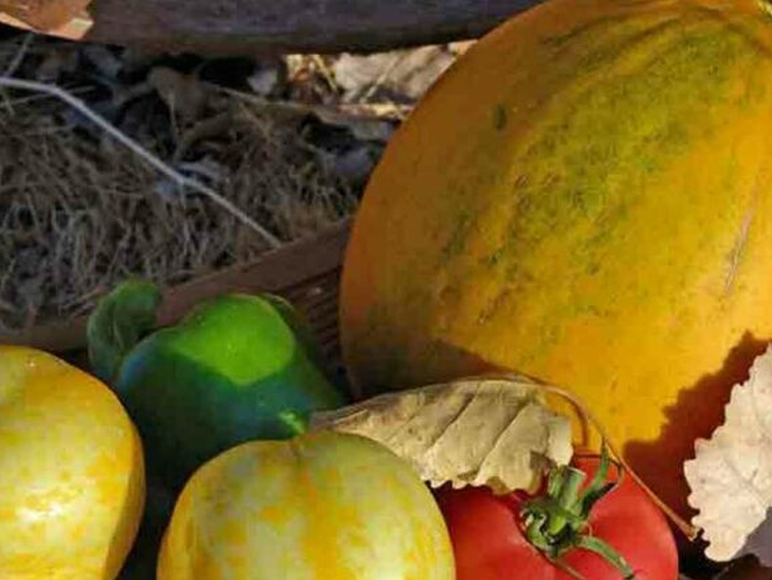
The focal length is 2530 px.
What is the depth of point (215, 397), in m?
0.883
